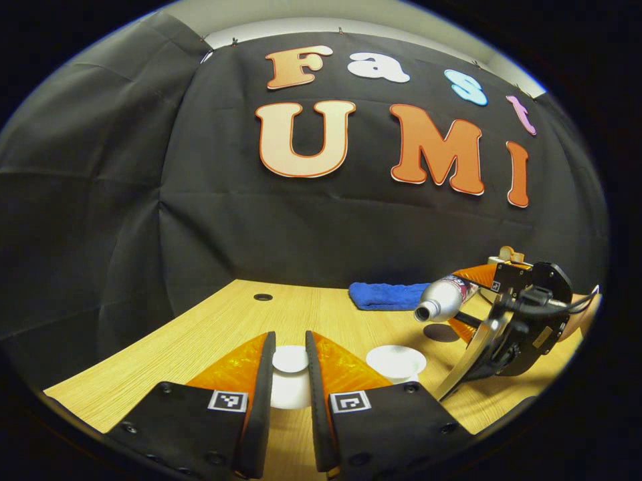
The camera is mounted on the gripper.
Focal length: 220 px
What distance separates point (286, 278) from the camera (metres)?

0.711 metres

The blue cloth seen at (386, 295) is how far from the camera (metres)?

0.628 metres

How far apart, point to point, are the blue cloth seen at (386, 295) and the dark coaster seen at (441, 332) (metres)?

0.238 metres

Find the depth of point (388, 196). Measure in metres.

0.650 metres

is the dark coaster seen at (441, 332) further away than 1 metre from cam

no

